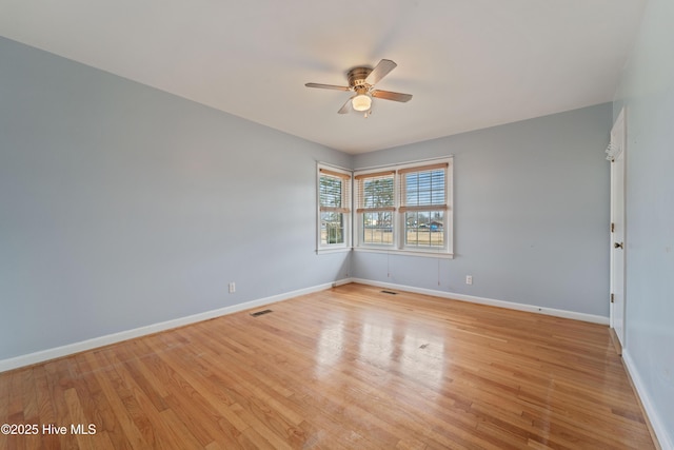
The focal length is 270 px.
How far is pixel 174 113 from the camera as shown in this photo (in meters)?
3.06

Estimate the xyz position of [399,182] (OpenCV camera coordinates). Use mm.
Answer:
(1126, -757, 4895)

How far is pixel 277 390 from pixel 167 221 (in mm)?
2181

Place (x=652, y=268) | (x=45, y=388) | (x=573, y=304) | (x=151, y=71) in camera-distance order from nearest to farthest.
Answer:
(x=652, y=268) → (x=45, y=388) → (x=151, y=71) → (x=573, y=304)

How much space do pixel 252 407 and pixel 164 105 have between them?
308cm

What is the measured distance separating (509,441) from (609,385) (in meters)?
1.15

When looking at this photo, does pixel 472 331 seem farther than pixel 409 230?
No

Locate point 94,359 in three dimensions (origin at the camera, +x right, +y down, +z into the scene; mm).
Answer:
(-2086, 1158, 2340)

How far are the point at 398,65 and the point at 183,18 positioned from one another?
1711 millimetres

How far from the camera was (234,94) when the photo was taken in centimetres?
301

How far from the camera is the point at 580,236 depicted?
10.8ft

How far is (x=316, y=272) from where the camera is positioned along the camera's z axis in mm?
4754

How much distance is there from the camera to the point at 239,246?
3.66 metres

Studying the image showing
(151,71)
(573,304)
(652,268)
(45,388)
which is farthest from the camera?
(573,304)

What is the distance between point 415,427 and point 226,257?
9.23 ft

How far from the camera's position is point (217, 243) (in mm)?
3436

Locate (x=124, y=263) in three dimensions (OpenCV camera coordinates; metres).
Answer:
(-2.12, 0.39, 2.72)

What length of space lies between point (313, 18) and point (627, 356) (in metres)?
3.52

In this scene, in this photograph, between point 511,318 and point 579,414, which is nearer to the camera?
point 579,414

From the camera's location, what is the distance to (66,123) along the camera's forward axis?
2412 mm

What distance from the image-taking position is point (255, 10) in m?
1.82

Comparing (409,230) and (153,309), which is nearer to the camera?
(153,309)

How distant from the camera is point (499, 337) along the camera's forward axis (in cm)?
279
